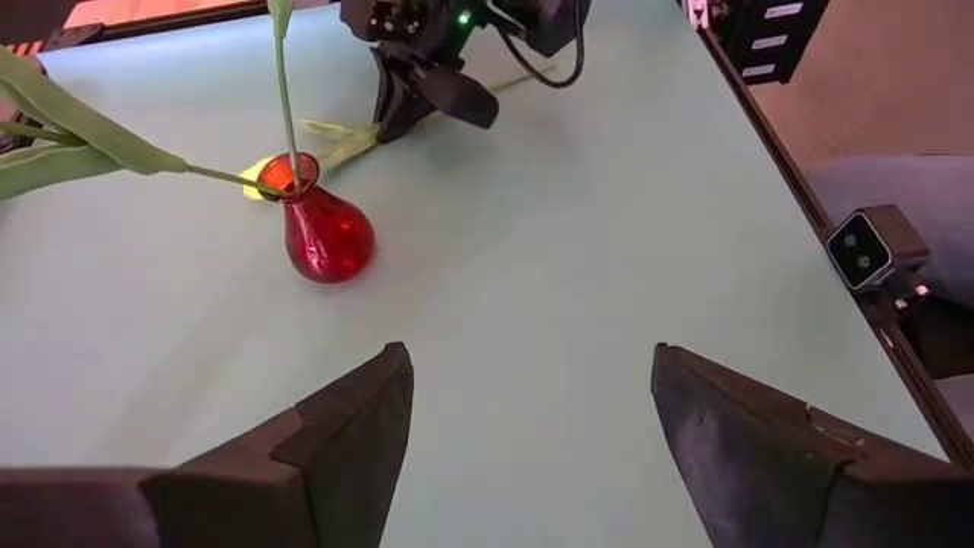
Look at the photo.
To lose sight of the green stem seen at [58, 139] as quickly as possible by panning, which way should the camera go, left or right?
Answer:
right
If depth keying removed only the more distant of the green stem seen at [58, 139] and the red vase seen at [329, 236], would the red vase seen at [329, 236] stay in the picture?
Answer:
no
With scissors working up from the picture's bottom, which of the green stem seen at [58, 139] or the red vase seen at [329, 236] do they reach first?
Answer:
the red vase
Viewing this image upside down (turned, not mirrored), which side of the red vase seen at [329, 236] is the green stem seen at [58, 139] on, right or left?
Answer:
right
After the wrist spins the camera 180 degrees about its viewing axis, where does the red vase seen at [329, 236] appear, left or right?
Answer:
right
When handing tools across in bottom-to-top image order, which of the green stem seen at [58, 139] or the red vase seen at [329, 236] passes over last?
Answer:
the green stem
